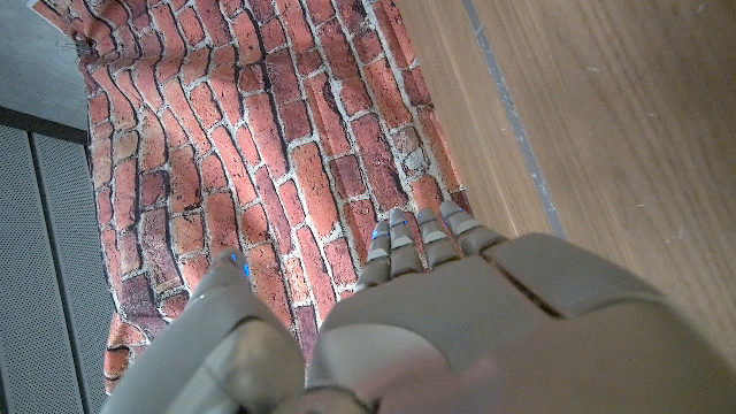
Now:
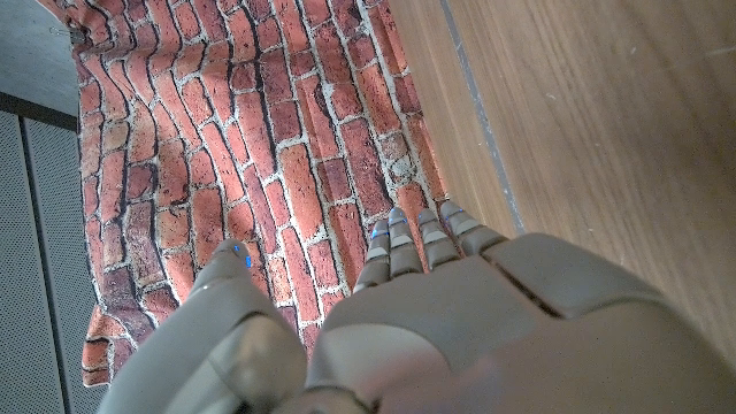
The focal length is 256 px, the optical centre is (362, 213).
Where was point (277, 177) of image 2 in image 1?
[290, 177]
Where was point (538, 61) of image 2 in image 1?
[578, 34]
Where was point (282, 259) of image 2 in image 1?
[298, 259]
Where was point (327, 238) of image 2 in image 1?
[343, 235]
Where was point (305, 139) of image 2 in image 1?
[316, 138]
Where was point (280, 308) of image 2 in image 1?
[297, 308]
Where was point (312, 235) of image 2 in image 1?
[328, 233]
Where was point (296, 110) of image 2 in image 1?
[305, 109]
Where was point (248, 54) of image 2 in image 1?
[254, 56]
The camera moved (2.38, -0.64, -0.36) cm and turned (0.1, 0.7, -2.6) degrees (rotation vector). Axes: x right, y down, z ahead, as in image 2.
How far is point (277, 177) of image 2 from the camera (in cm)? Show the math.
In image 1: (290, 177)
Lens distortion: small
Without the rotation = (290, 177) rotated by (-0.1, -0.7, 2.6) degrees = (288, 174)
Parallax in x = 288 − 277 = 11 px
Pixels from centre = 288 − 362 = -74 px
Depth = (focal length × move right − pixels from centre × move ahead) ÷ parallax = (256 × 2.38 − (-74) × (-0.36)) ÷ 11 = (609.28 − 26.64) ÷ 11 = 582.64 ÷ 11 = 53.0 cm
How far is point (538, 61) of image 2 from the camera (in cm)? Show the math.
In image 1: (578, 34)
Lens distortion: small, but non-square pixels can throw off triangulation
Depth by eye ≈ 16.7 cm
